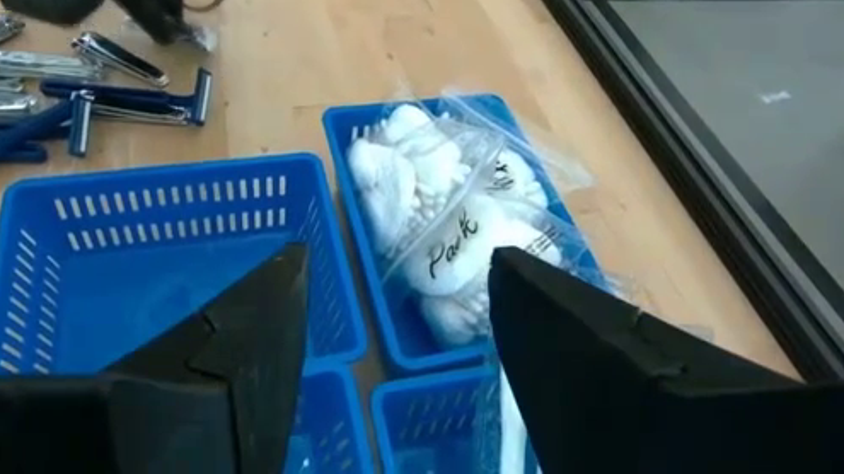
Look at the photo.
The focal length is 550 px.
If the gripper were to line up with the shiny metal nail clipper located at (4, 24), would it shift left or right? left
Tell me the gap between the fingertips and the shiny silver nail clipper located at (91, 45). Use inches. 14
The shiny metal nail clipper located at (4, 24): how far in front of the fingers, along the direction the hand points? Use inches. 12
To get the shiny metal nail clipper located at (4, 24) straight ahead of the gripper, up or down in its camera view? up
